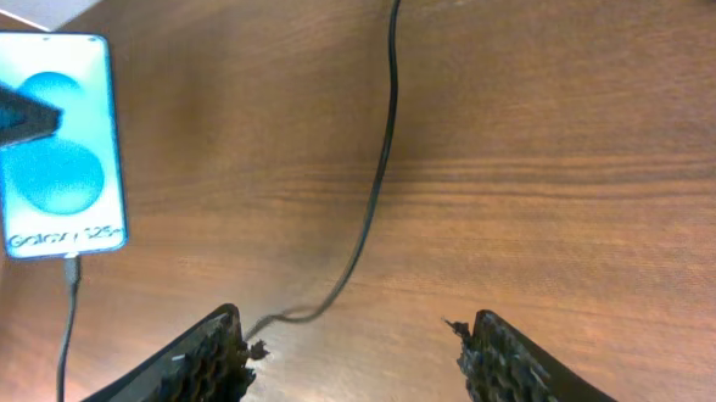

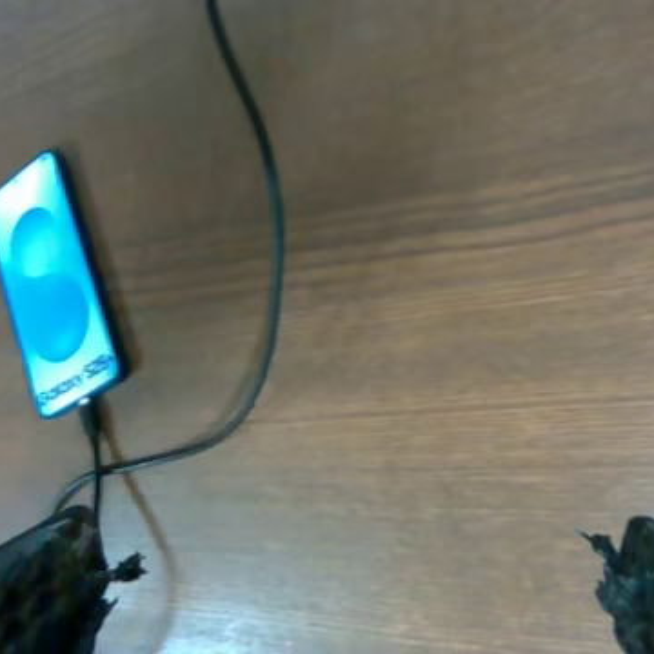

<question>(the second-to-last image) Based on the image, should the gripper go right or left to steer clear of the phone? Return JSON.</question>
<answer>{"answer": "right"}</answer>
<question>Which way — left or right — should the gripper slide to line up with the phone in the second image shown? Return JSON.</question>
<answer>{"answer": "left"}</answer>
